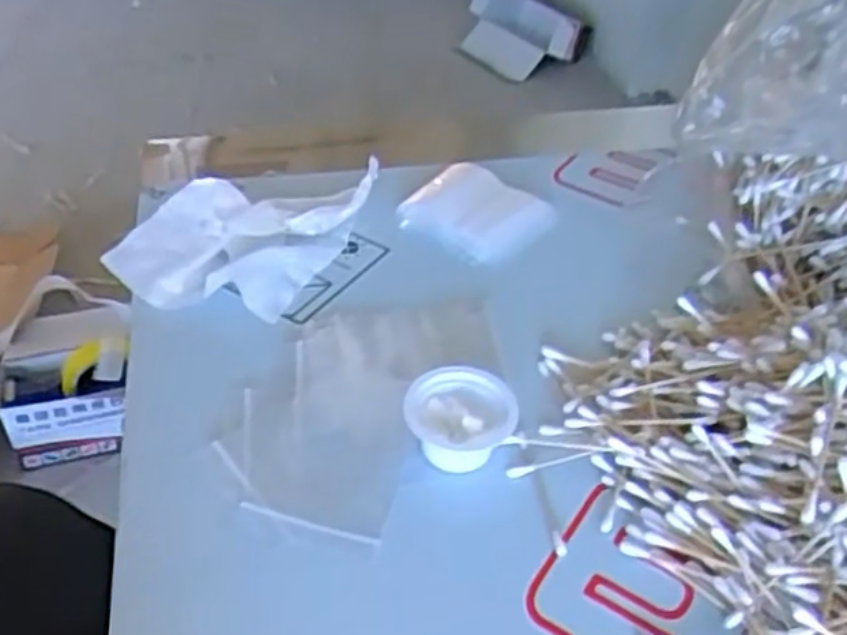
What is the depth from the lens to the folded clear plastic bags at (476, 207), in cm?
58.8
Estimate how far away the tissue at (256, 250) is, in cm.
55.2
